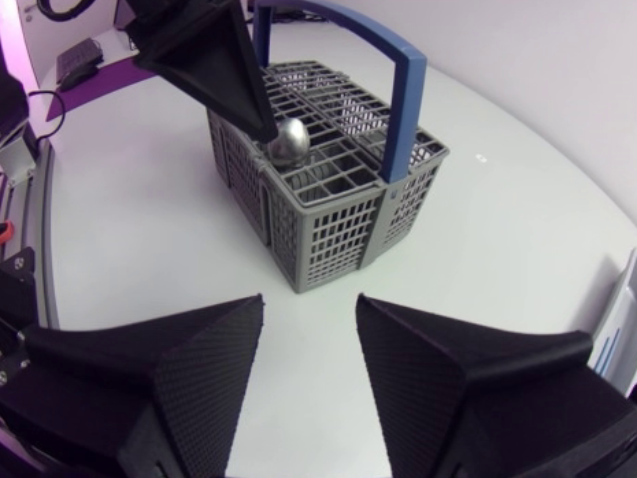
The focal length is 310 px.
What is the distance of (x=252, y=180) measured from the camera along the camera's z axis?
0.26 m

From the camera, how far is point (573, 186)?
442 millimetres

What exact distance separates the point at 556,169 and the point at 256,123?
598 mm

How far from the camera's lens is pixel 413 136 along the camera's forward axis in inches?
7.28

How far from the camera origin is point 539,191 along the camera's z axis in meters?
0.42

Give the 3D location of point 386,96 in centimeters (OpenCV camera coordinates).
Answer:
(13.4, -27.3, 54.7)

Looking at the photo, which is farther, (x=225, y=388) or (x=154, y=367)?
(x=225, y=388)

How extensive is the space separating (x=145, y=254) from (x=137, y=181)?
125 millimetres

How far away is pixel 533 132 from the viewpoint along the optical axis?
21.67 inches

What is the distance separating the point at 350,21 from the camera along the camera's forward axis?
0.530 feet

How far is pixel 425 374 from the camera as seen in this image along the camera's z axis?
5.9 centimetres

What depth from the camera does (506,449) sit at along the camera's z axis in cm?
3.1

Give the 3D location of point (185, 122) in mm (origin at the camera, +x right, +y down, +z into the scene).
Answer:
(-216, -187, 449)

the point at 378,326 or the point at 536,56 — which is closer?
the point at 378,326

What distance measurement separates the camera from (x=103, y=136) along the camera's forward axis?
422mm

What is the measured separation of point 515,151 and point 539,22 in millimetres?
311

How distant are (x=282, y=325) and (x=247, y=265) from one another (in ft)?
0.24

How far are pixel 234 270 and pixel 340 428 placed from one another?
174 mm

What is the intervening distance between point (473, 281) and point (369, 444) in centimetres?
19.8

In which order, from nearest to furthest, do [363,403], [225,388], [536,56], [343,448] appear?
[225,388], [343,448], [363,403], [536,56]

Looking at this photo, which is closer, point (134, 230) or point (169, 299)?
point (169, 299)

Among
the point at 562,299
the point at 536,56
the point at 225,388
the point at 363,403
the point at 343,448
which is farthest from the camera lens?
the point at 536,56

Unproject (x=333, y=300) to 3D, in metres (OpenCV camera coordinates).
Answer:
(0.014, 0.057, 0.283)
